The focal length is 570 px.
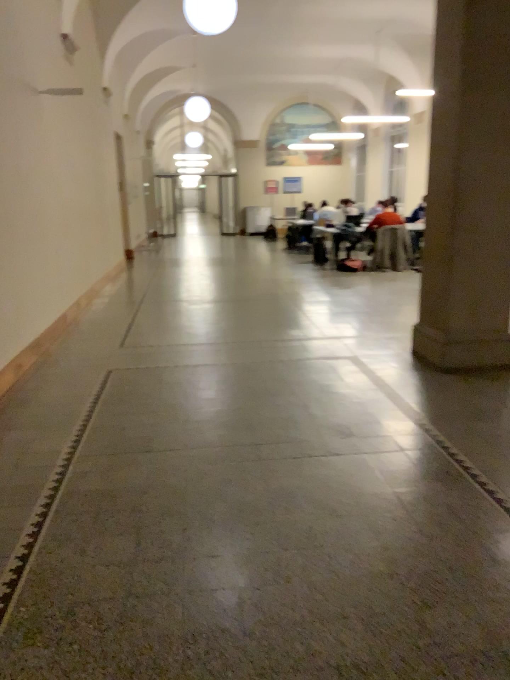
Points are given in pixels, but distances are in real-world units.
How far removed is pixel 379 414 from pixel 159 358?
2.07 meters

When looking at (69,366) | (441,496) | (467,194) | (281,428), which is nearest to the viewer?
(441,496)

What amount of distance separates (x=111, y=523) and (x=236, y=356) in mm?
2589

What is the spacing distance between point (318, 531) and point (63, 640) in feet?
3.50

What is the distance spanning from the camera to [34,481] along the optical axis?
2.89 m

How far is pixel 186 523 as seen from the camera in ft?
8.14

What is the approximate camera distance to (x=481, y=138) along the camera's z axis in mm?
4223

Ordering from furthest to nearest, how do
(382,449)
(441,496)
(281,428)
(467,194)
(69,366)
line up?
(69,366) → (467,194) → (281,428) → (382,449) → (441,496)

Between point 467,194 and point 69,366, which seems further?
point 69,366

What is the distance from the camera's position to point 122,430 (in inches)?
137

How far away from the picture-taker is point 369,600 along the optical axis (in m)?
2.00

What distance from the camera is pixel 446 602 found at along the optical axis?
1979mm

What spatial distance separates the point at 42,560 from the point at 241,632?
0.89 m

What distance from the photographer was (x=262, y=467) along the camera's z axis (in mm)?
2982

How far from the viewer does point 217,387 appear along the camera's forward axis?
4203mm

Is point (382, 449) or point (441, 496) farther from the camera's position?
point (382, 449)

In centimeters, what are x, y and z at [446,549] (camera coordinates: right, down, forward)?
(77, 87, 228)

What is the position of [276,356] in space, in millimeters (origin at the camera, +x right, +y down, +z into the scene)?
(194, 204, 4949)

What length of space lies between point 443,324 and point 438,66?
1.92 metres

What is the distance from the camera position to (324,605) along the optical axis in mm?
1976

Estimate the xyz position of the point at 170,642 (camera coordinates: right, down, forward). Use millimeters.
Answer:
(-269, 994, 1823)

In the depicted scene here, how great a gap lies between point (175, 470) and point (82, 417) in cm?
102

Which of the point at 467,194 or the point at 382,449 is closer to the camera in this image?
the point at 382,449
